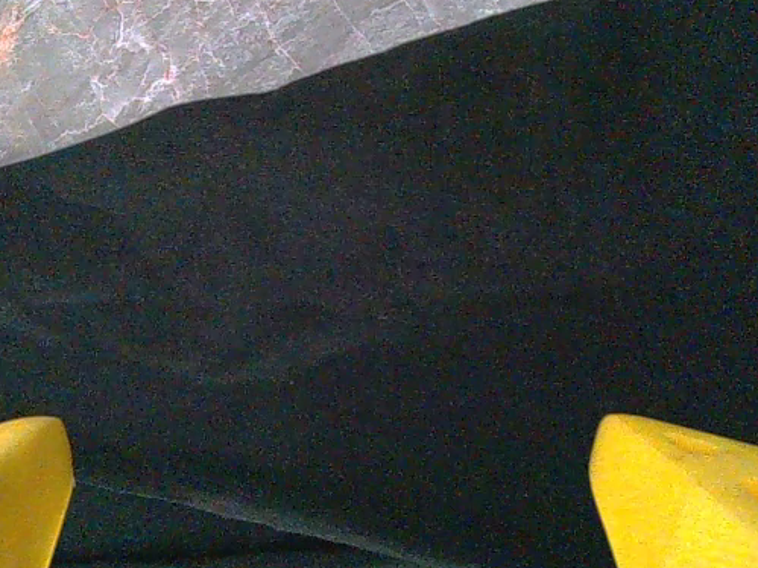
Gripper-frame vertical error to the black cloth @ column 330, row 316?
down 2.1 cm
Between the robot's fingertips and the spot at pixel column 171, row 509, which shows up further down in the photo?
the spot at pixel column 171, row 509
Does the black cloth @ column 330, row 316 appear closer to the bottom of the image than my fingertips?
no
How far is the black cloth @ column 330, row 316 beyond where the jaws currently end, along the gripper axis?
around 6.4 cm
